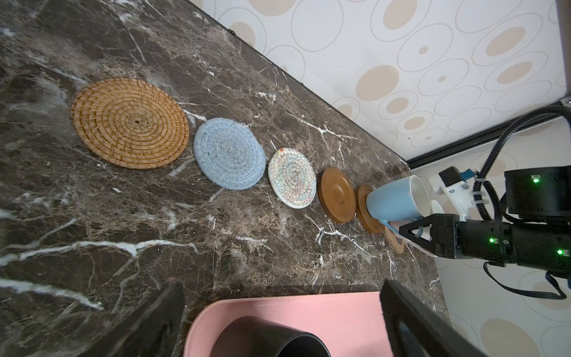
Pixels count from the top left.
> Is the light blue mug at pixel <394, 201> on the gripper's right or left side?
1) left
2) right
2
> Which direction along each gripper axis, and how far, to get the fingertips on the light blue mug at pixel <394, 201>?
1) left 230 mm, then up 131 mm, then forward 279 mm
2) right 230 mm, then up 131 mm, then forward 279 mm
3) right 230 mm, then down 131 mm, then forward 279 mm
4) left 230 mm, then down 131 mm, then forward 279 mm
3
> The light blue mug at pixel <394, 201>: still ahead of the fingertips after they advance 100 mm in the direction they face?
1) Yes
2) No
1
